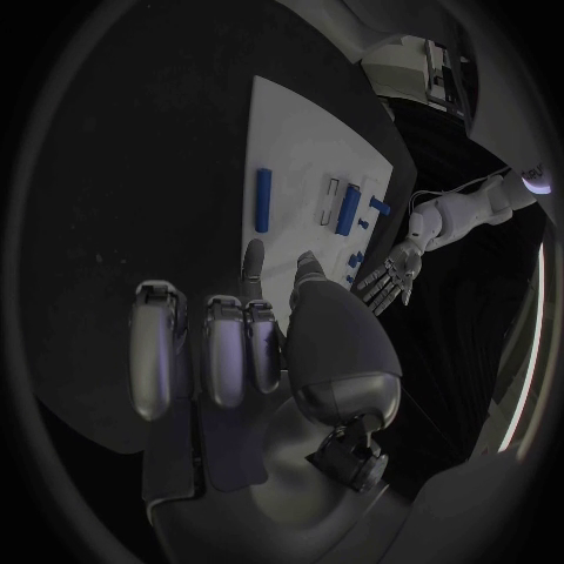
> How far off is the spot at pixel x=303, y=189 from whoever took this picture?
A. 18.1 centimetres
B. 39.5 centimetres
A. 18.1 centimetres
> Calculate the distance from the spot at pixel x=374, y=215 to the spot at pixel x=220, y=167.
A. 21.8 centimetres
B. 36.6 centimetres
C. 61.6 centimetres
B. 36.6 centimetres
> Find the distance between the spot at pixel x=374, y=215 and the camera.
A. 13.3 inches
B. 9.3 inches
A. 13.3 inches
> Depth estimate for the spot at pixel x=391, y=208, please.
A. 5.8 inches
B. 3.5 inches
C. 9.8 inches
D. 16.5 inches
D. 16.5 inches
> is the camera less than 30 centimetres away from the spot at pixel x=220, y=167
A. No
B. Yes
B. Yes
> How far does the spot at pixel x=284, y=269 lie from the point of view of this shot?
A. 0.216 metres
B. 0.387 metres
A. 0.216 metres
